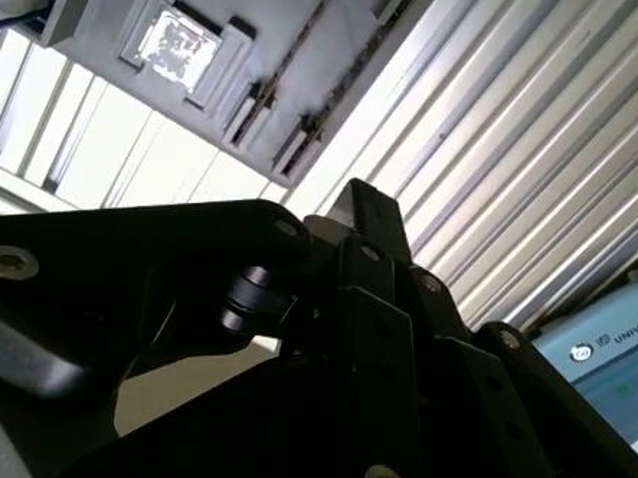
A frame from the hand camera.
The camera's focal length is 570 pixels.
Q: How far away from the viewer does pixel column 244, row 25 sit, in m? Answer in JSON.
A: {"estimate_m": 0.328}
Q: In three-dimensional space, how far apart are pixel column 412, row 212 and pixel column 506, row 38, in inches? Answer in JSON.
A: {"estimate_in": 5.0}
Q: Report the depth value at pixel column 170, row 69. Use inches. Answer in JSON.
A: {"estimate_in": 13.0}
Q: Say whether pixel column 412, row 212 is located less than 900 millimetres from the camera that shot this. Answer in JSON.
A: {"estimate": true}
